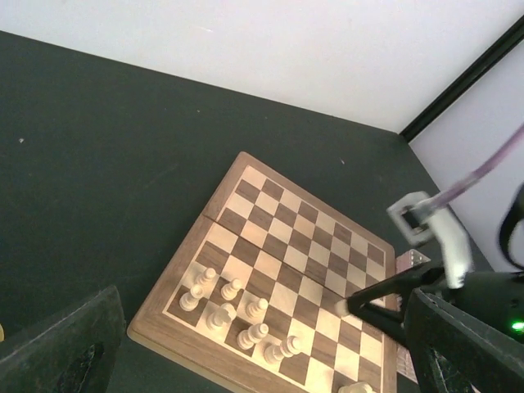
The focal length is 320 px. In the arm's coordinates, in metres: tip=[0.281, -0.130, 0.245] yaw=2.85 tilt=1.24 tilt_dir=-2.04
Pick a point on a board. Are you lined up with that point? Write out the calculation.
Board: pixel (299, 255)
Spot straight below the gripper: below the picture
Offset right in the picture ~ 0.154 m
Offset up in the picture ~ 0.183 m
Picture right, in the arm's axes = (cos(yaw), sin(yaw)) = (cos(2.85), sin(2.85)) = (-0.958, 0.287)
Picture up, in the arm's axes = (-sin(yaw), cos(yaw)) = (-0.287, -0.958)
Move = offset right * picture right + offset up * picture up = 0.154 * (-0.958, 0.287) + 0.183 * (-0.287, -0.958) = (-0.200, -0.131) m
Target = tip + move = (0.281, -0.130) + (-0.200, -0.131) = (0.081, -0.261) m
Distance to move = sqrt((-0.200)**2 + (-0.131)**2) = 0.239 m
Lined up (within 0.02 m)? 0.239 >= 0.02, so no
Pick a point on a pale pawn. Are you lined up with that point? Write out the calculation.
Pale pawn: pixel (248, 337)
Spot straight below the gripper: below the picture
Offset right in the picture ~ 0.082 m
Offset up in the picture ~ 0.064 m
Picture right, in the arm's axes = (cos(yaw), sin(yaw)) = (cos(2.85), sin(2.85)) = (-0.958, 0.287)
Picture up, in the arm's axes = (-sin(yaw), cos(yaw)) = (-0.287, -0.958)
Move = offset right * picture right + offset up * picture up = 0.082 * (-0.958, 0.287) + 0.064 * (-0.287, -0.958) = (-0.097, -0.038) m
Target = tip + move = (0.281, -0.130) + (-0.097, -0.038) = (0.184, -0.168) m
Distance to move = sqrt((-0.097)**2 + (-0.038)**2) = 0.104 m
Lined up (within 0.02 m)? 0.104 >= 0.02, so no
